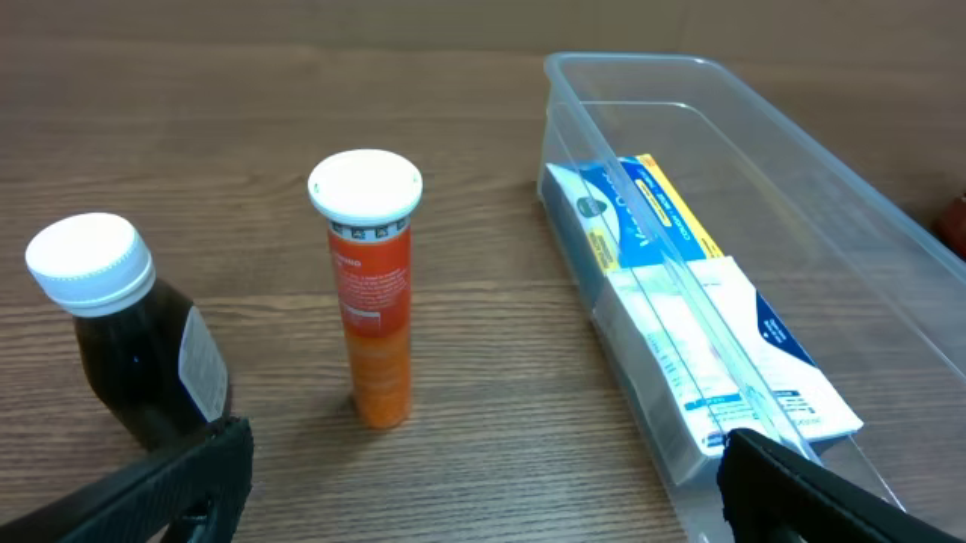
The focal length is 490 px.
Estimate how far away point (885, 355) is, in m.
0.259
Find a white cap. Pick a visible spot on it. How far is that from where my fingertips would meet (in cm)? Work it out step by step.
Where the fingertips would meet: pixel (479, 446), depth ≈ 9.5 cm
White cap: pixel (88, 255), depth ≈ 14.9 cm
Ahead = object depth − fingertip depth = 14.9 − 9.5 = 5.4 cm
Right of the fingertips ≈ -12.1 cm
Down from the fingertips ≈ -3.9 cm
Distance = √(ahead² + right² + down²) = √(5.4² + (-12.1)² + (-3.9)²) = 13.8 cm
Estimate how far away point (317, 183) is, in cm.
14.7
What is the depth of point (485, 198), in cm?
37.3
